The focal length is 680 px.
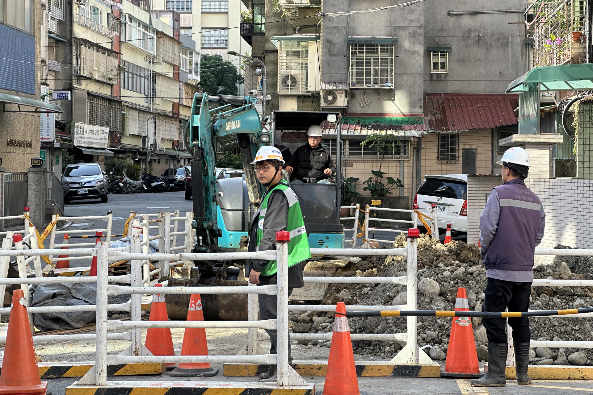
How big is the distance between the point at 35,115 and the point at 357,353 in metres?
20.7

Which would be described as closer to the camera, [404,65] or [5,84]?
[5,84]

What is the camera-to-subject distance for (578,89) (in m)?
14.4

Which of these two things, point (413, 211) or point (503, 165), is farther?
point (413, 211)

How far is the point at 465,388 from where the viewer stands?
228 inches

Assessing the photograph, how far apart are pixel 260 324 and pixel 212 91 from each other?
73.2m

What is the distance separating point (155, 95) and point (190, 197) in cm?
2598

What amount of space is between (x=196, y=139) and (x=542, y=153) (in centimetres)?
665

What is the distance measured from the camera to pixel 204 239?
949 cm

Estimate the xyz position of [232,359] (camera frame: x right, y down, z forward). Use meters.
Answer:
(-0.50, 1.26, 5.26)

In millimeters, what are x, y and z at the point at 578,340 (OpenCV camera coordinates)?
(3016, 1532, 7254)

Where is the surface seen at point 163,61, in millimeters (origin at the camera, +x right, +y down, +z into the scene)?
(-11956, -12262, 61094)

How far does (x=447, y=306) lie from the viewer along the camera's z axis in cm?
779

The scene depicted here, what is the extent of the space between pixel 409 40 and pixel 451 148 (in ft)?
16.0

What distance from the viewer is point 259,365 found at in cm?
618

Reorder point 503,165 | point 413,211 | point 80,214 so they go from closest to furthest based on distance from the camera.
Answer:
point 503,165 → point 413,211 → point 80,214

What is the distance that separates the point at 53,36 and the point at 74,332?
37744 millimetres

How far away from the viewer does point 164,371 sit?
246 inches

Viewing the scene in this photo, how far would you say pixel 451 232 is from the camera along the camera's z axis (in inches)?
649

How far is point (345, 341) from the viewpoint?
206 inches

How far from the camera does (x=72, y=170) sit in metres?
34.1

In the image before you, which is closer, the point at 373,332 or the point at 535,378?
the point at 535,378

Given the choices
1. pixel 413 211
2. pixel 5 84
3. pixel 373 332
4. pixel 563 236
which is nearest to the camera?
pixel 373 332
